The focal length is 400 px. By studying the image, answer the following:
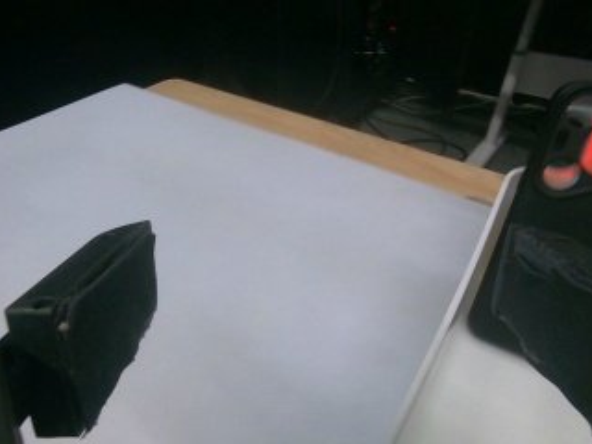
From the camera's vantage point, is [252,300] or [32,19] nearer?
[252,300]

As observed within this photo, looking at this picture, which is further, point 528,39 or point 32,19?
point 528,39

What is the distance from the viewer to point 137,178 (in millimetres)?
418

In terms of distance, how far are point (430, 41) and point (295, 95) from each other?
0.649 m

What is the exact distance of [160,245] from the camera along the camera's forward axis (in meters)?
0.342

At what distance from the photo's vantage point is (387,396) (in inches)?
9.47

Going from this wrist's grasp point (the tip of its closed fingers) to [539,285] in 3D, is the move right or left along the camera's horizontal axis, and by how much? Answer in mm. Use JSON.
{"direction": "right", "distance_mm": 43}

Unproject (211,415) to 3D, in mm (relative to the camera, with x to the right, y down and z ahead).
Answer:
(-49, 113, 232)

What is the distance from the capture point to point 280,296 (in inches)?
11.73

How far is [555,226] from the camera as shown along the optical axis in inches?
9.31

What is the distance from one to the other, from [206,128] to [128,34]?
3.048 ft

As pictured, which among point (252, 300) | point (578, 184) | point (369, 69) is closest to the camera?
point (578, 184)

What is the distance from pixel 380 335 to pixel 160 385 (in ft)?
0.479

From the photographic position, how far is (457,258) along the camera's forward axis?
327 mm

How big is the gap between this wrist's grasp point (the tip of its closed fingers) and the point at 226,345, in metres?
0.180

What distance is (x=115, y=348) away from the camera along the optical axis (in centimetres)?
7.5

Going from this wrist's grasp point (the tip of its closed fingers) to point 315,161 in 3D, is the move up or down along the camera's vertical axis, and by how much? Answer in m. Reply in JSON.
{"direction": "up", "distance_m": 0.074}

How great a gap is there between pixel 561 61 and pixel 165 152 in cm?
143.0

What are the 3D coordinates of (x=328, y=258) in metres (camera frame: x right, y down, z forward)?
(0.026, 0.029, 0.329)

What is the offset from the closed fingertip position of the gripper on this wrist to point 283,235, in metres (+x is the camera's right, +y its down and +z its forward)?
(-0.016, 0.004, 0.237)

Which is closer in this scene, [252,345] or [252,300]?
[252,345]

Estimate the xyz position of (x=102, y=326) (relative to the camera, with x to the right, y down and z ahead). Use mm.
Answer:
(-35, 19, 71)

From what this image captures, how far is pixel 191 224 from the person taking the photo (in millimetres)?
362

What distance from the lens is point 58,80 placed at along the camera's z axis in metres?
1.044

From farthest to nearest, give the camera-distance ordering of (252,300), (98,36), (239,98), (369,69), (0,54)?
(369,69), (98,36), (0,54), (239,98), (252,300)

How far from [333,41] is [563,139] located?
136.6 centimetres
